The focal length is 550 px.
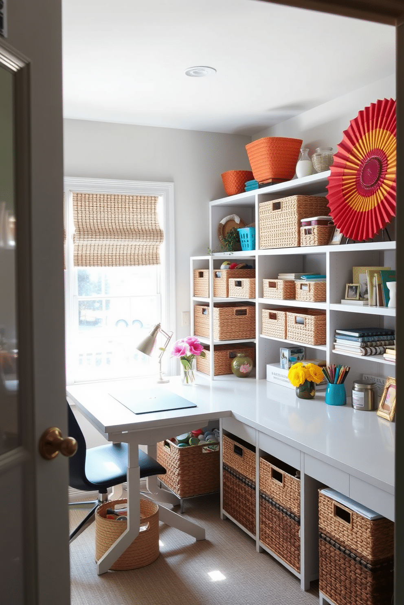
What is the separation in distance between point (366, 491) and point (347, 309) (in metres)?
1.02

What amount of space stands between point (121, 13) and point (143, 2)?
131 mm

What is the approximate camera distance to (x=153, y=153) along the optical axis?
3953 millimetres

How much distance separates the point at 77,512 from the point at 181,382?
103 centimetres

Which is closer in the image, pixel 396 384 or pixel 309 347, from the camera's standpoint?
pixel 396 384

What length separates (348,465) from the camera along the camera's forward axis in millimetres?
2092

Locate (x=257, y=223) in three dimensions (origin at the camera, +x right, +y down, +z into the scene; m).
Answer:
(0.36, -0.51, 3.58)

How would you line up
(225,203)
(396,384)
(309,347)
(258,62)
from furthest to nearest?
(225,203) > (309,347) > (258,62) > (396,384)

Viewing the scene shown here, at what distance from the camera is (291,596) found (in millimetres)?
2496

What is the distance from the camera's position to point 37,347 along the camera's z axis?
111 cm

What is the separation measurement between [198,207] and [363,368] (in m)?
1.75

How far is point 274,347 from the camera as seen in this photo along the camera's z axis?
3.69 meters

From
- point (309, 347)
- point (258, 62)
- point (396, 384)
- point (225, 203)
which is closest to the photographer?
point (396, 384)

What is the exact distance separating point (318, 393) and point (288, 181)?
1311mm

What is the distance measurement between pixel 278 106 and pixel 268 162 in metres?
0.37

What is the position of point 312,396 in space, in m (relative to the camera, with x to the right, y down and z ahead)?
(0.62, 0.53, 3.09)

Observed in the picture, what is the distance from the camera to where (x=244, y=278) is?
12.2 ft

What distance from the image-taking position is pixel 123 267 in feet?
13.0

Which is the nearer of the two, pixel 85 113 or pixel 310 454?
pixel 310 454

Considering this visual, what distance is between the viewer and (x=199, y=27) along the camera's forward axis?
234 centimetres

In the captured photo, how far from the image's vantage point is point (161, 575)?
2.74m

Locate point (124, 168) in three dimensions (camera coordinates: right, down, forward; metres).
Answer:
(-0.54, -0.94, 3.86)

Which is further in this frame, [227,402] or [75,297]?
[75,297]
